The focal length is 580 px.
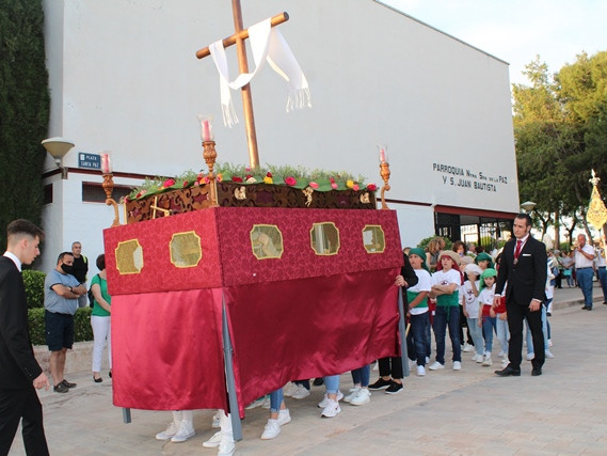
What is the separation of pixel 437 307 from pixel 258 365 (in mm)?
3856

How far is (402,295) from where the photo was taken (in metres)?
6.48

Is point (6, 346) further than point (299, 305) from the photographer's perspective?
No

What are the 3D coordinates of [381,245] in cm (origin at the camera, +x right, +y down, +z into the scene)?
(83, 18, 627)

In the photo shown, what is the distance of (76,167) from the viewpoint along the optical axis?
36.8 ft

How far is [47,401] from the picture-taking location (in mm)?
7175

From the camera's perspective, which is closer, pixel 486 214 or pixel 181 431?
pixel 181 431

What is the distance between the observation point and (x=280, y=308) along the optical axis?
5086 mm

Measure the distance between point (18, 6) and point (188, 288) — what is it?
884 cm

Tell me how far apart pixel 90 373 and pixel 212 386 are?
501 centimetres

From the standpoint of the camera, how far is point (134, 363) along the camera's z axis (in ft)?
16.9

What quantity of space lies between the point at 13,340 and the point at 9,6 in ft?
30.1

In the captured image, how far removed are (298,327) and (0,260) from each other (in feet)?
8.28

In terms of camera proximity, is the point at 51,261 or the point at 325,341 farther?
the point at 51,261

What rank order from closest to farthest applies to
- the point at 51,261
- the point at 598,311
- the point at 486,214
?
the point at 51,261, the point at 598,311, the point at 486,214

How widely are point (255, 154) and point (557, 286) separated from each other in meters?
22.0

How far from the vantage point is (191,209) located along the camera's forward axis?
492 centimetres

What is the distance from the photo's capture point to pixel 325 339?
5.57m

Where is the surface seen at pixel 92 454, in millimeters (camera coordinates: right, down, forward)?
(-1817, 1945, 4983)

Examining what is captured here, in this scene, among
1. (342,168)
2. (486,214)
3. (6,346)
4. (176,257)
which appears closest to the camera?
(6,346)

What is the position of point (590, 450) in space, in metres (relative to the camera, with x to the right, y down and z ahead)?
(2.04, 1.58, 4.21)

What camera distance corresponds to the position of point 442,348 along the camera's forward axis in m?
8.00

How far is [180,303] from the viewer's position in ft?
15.9
